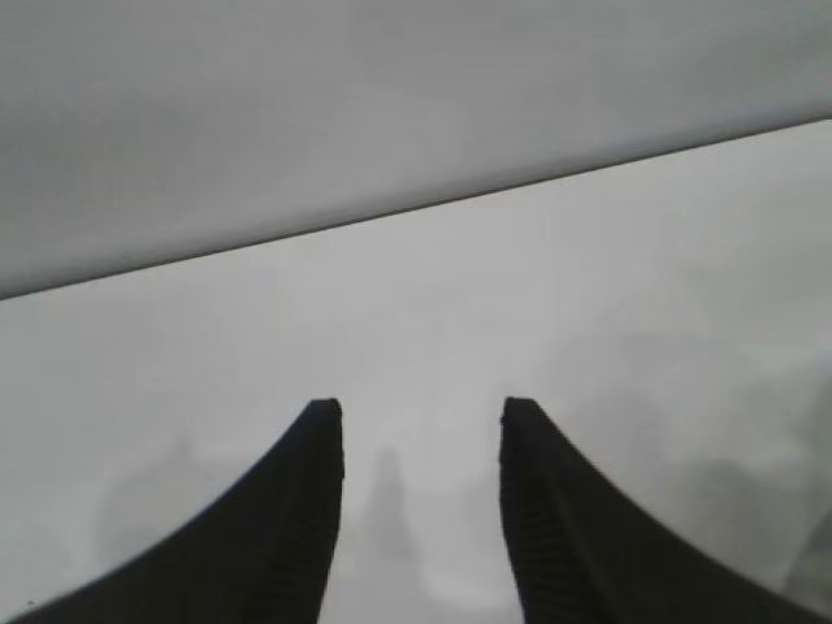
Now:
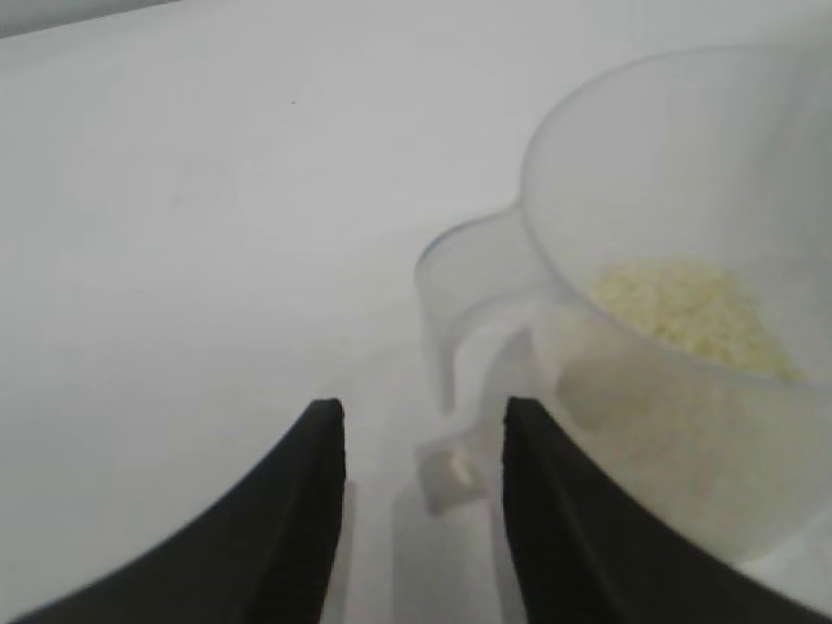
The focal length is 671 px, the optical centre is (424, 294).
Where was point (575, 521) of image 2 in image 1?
on the gripper
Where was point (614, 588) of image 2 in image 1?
on the gripper
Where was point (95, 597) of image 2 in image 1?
on the gripper
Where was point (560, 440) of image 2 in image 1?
on the gripper
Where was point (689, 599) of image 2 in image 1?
on the gripper
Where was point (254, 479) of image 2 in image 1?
on the gripper
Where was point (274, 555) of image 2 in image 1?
on the gripper
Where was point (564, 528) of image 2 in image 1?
on the gripper
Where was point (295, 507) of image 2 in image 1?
on the gripper
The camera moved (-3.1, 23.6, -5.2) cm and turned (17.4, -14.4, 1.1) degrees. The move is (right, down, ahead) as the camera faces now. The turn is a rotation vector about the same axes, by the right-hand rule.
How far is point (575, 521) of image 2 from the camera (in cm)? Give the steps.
Same point in image 1: it moves with the camera, so can't triangulate
Estimated depth ≈ 8.2 cm
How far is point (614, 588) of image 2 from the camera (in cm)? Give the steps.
Same point in image 1: it moves with the camera, so can't triangulate
Estimated depth ≈ 6.7 cm
